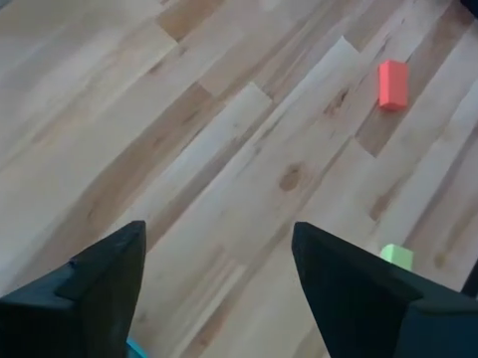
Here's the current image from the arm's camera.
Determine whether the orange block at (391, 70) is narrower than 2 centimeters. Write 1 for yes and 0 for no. 0
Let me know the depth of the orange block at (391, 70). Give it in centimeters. approx. 40.7 centimeters
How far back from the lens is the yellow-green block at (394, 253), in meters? approx. 0.355 meters
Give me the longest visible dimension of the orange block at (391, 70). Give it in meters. approx. 0.064 meters
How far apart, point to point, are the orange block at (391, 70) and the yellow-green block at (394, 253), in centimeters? approx. 22.9 centimeters
